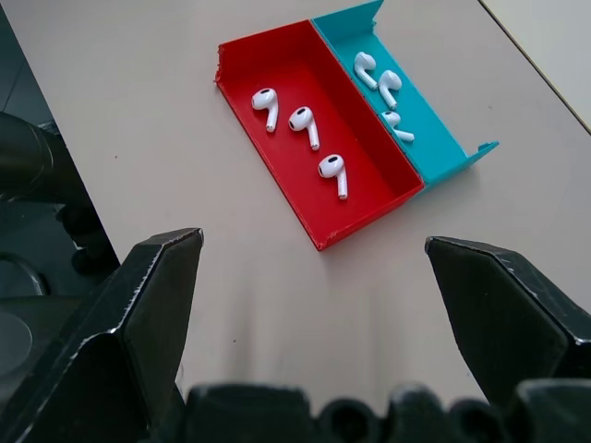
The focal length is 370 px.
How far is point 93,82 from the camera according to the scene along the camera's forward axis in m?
0.254

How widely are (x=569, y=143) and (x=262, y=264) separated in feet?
0.951

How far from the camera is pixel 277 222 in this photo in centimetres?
24.1

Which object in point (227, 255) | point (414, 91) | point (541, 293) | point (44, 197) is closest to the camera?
point (541, 293)

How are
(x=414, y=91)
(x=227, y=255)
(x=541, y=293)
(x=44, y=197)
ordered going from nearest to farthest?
(x=541, y=293) < (x=227, y=255) < (x=414, y=91) < (x=44, y=197)

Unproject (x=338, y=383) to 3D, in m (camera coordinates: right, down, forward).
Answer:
(0.027, 0.096, 0.212)

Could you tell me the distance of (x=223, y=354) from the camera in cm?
20.7

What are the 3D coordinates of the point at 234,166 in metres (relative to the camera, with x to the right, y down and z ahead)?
(-0.040, -0.037, 0.251)

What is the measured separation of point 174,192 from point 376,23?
22.2cm

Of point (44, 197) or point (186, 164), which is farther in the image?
point (44, 197)

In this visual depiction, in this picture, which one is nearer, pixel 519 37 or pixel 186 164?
pixel 186 164

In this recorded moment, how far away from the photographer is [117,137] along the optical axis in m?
0.243

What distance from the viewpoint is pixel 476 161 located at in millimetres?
289

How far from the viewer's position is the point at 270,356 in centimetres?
21.1

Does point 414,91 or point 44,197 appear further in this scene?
point 44,197

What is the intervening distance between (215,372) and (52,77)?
8.96 inches

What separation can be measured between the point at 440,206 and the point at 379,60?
0.135m

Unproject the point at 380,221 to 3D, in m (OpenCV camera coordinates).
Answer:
(0.062, 0.002, 0.255)

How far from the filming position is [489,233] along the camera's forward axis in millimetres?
266

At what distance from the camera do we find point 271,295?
0.223 m

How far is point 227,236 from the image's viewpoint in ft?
0.761

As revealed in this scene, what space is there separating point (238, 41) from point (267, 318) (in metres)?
0.184

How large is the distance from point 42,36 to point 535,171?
0.392 m
